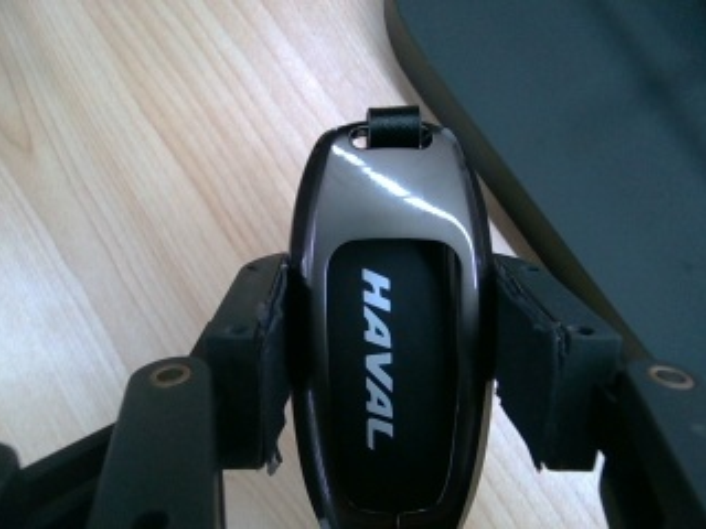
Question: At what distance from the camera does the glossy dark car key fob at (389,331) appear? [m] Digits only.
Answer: 0.089

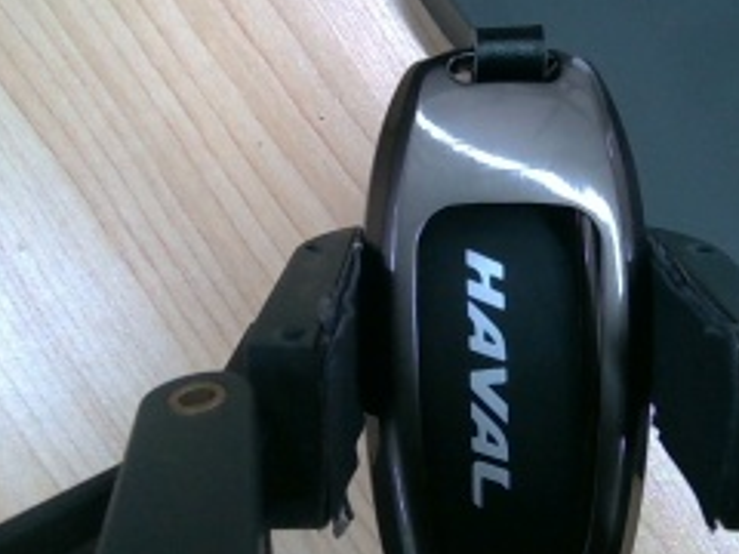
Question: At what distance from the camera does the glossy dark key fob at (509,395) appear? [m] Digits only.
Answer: 0.087

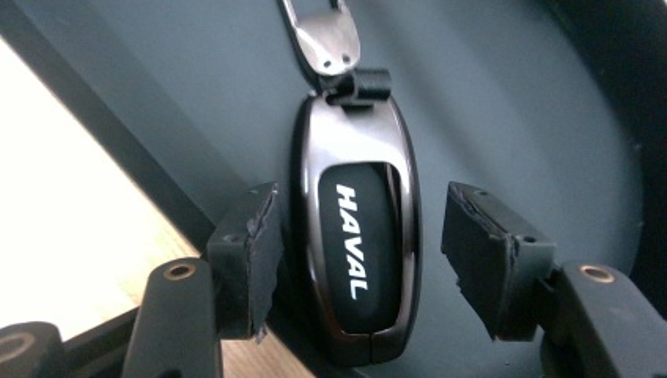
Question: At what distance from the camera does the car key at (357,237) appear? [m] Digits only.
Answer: 0.091

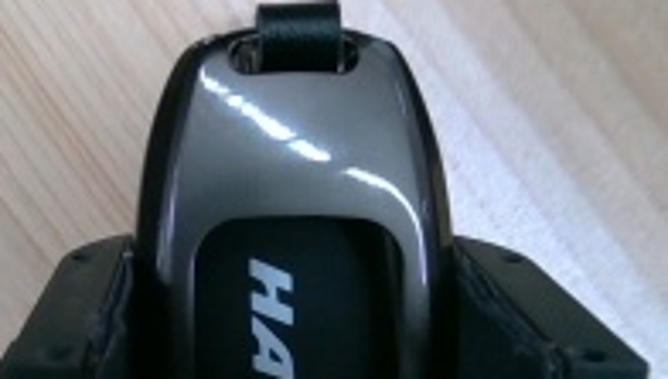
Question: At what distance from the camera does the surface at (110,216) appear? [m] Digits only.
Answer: 0.157

